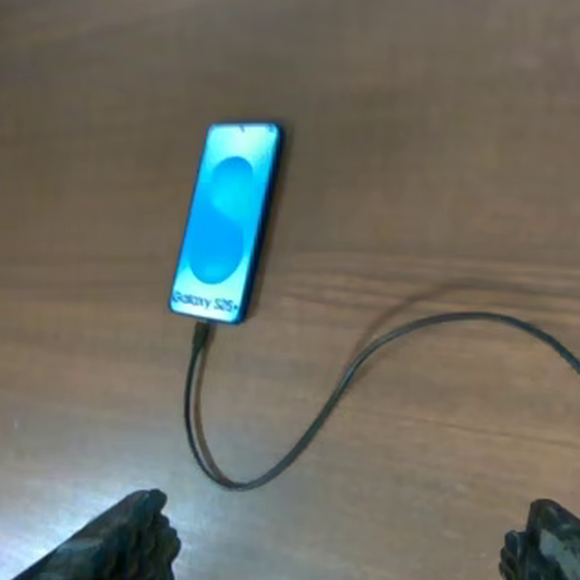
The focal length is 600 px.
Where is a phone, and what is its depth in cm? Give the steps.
Position in the image: (240, 151)
Opposite edges: (205, 317), (247, 123)
Span in pixels = √((247 - 205)² + (317 - 123)²) = 198 px
Actual span ≈ 15.8 cm
Depth = focal length · actual span / span in pixels = 600 · 15.8 / 198 = 47.9 cm
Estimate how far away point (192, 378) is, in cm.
46.8
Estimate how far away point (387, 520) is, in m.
0.379
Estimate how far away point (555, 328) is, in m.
0.353
